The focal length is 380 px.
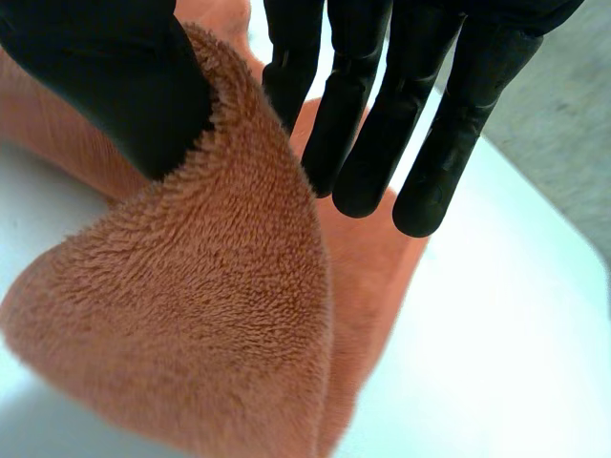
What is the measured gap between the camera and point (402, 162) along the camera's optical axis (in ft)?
1.368

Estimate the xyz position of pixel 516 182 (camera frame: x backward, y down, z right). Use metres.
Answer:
(-0.589, -0.068, 0.337)

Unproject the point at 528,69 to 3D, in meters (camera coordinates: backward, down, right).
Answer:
(-0.567, -0.239, 0.344)

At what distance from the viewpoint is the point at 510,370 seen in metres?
0.311

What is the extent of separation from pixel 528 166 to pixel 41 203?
67.2 centimetres

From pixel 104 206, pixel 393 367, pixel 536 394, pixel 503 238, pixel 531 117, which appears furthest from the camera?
pixel 531 117

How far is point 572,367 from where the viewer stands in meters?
0.361

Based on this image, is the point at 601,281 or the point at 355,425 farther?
the point at 601,281

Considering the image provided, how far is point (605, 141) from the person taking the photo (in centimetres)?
54.9

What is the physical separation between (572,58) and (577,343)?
1.321 feet

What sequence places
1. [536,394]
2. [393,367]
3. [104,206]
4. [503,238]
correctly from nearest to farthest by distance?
[104,206] → [393,367] → [536,394] → [503,238]

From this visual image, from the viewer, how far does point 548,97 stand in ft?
1.861

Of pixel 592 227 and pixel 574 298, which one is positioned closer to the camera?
pixel 574 298

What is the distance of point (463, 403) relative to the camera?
0.267 m

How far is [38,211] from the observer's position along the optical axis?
0.625 feet

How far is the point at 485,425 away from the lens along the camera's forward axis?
266 mm

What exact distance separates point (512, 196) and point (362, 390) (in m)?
0.435

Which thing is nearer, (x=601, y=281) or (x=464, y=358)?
(x=464, y=358)

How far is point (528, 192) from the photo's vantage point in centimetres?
59.3

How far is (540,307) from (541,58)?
38.5cm

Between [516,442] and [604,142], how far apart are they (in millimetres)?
491

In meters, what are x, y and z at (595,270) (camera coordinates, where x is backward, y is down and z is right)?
(-0.547, 0.066, 0.431)

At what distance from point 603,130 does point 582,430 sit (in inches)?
17.30
